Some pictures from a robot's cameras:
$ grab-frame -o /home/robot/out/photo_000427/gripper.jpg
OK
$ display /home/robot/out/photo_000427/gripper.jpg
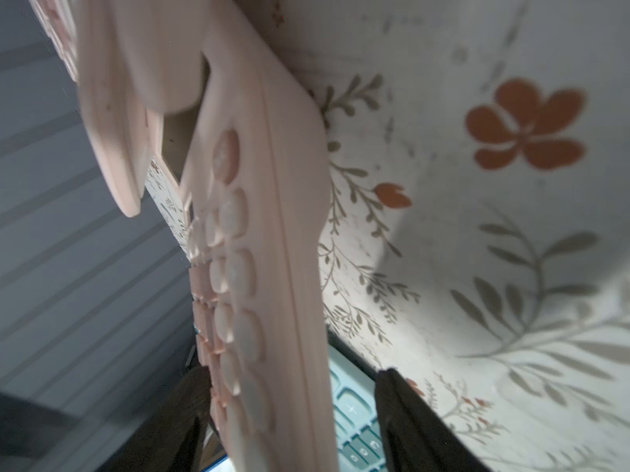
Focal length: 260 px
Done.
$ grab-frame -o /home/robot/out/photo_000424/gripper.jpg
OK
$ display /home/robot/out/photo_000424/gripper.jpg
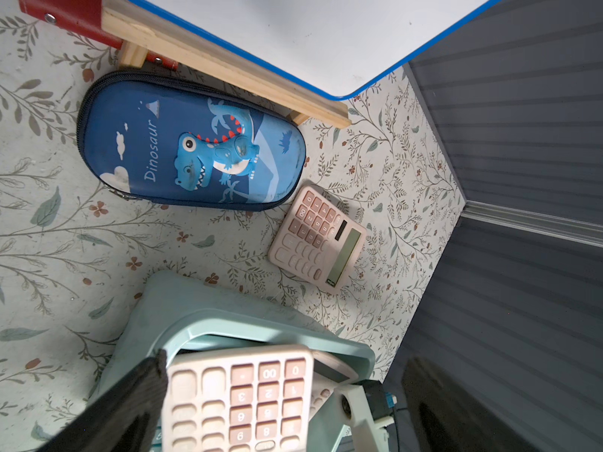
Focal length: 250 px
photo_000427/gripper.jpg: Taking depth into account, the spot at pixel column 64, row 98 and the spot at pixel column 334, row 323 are 12 inches apart.
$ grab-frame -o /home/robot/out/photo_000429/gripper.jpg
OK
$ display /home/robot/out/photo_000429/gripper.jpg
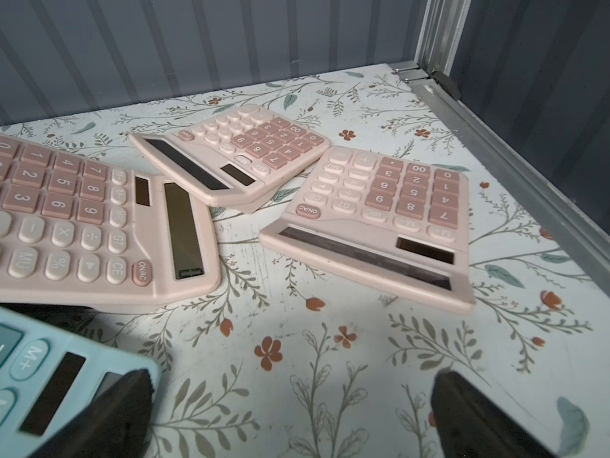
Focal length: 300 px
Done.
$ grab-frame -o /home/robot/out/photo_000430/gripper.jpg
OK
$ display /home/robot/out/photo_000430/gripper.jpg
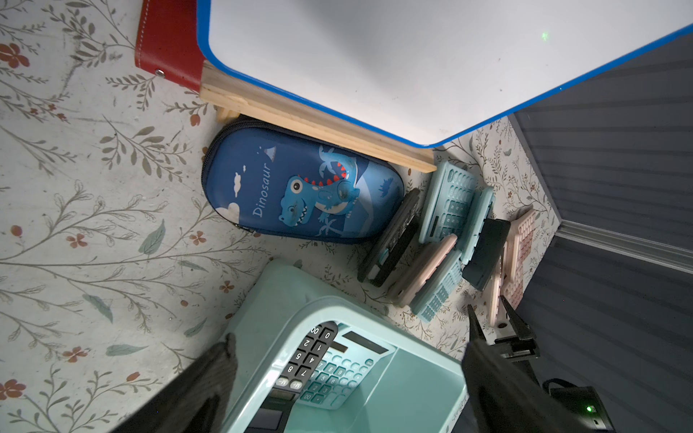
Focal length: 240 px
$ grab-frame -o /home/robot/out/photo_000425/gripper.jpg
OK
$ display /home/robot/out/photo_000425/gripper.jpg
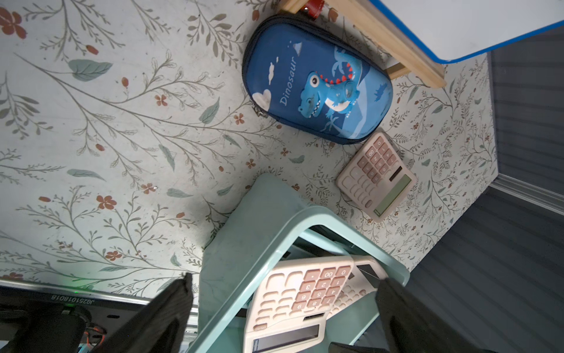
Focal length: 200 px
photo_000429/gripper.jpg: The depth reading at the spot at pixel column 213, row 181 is 9 inches.
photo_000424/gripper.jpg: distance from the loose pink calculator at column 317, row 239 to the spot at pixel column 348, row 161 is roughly 5 inches
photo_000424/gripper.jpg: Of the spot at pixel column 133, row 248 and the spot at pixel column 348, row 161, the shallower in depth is the spot at pixel column 133, row 248.
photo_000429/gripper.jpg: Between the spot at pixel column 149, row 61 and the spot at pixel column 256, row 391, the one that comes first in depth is the spot at pixel column 256, row 391.
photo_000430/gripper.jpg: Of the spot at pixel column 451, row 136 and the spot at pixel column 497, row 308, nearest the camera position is the spot at pixel column 451, row 136.
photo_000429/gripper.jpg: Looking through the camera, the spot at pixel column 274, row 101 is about 15 inches away.
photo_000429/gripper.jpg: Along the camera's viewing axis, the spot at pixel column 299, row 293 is 8 inches out.
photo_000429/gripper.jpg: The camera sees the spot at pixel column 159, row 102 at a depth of 15 inches.
